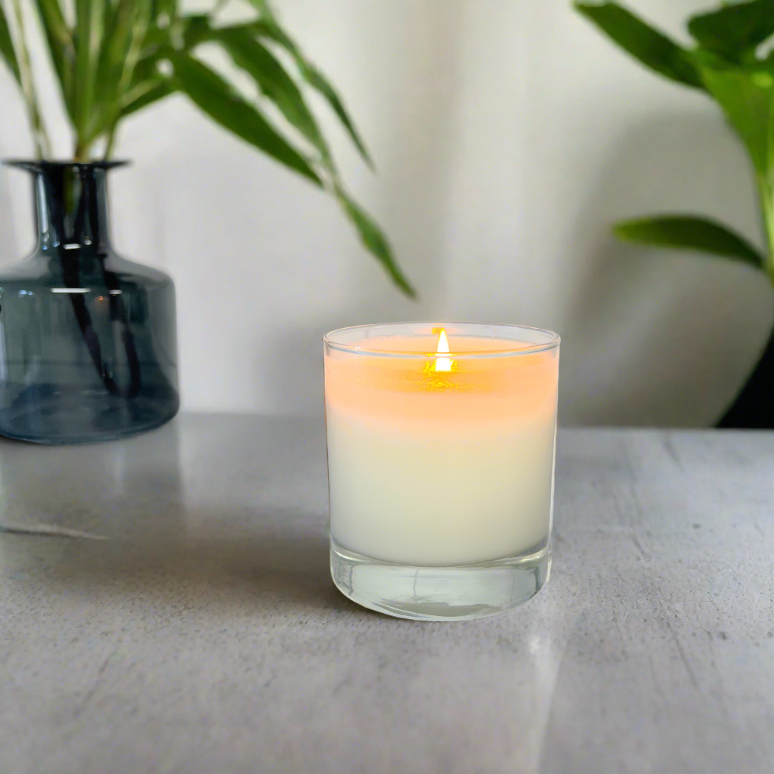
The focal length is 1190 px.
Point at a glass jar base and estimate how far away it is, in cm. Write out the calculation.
Location: (439, 585)
Edge pixels: (333, 582), (542, 585)
Span in the image = sqrt((542 - 333)^2 + (585 - 582)^2) = 209 px
Actual span ≈ 6.9 cm
Depth = focal length * actual span / span in the image = 1190 * 6.9 / 209 = 39.3 cm
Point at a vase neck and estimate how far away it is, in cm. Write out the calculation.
Location: (72, 208)
Edge pixels: (62, 164), (82, 254)
Span in the image = sqrt((82 - 62)^2 + (254 - 164)^2) = 92 px
Actual span ≈ 4.6 cm
Depth = focal length * actual span / span in the image = 1190 * 4.6 / 92 = 59.5 cm
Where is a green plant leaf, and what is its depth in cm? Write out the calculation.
Location: (690, 237)
Edge pixels: (616, 224), (758, 250)
Span in the image = sqrt((758 - 616)^2 + (250 - 224)^2) = 144 px
Actual span ≈ 8.6 cm
Depth = focal length * actual span / span in the image = 1190 * 8.6 / 144 = 71.1 cm
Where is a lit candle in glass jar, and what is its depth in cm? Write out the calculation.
Location: (441, 466)
Edge pixels: (439, 617), (443, 326)
Span in the image = sqrt((443 - 439)^2 + (617 - 326)^2) = 291 px
Actual span ≈ 9.4 cm
Depth = focal length * actual span / span in the image = 1190 * 9.4 / 291 = 38.4 cm
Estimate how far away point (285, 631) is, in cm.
38.7
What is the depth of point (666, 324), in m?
0.765
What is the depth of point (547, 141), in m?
0.741
